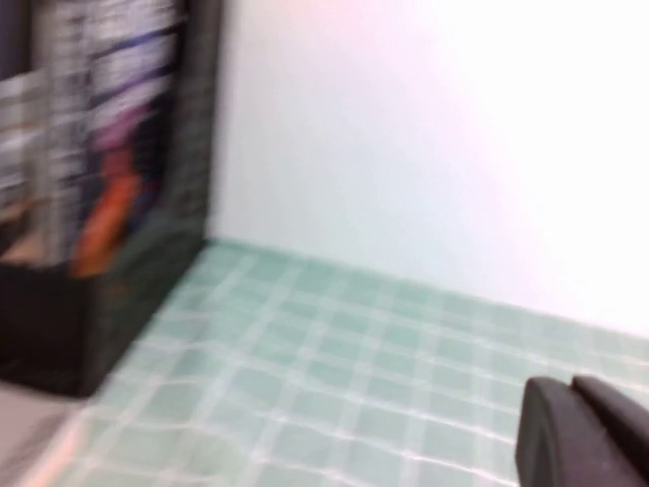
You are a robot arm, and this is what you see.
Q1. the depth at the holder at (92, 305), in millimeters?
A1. 337 mm

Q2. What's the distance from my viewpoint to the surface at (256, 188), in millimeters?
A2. 567 mm

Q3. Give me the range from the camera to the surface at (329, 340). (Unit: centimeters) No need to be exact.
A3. 46 cm

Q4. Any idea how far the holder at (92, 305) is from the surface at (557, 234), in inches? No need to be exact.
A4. 15 in

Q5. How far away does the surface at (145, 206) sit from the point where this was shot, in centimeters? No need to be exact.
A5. 43 cm

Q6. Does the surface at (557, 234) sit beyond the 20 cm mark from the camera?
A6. yep

